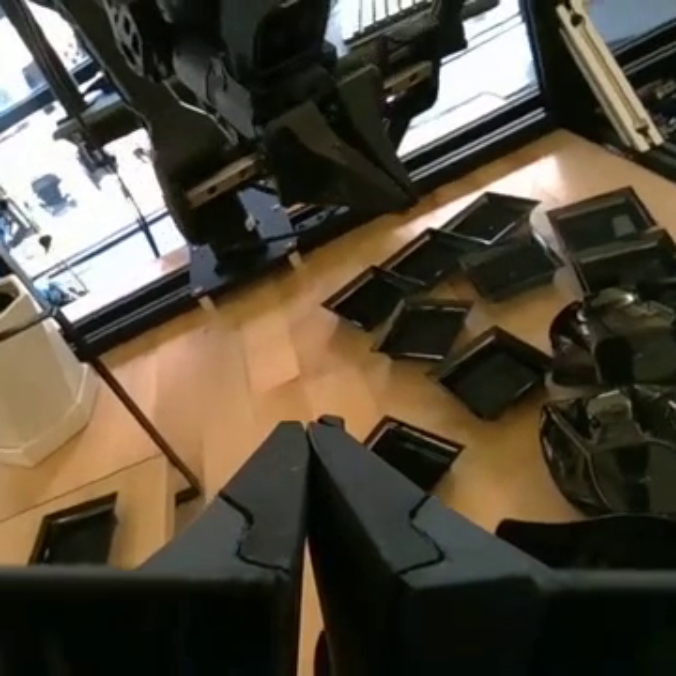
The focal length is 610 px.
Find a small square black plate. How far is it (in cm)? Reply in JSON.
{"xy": [492, 374], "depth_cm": 39.8}
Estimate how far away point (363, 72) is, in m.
0.34
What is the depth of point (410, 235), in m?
0.58
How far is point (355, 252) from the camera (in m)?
0.61
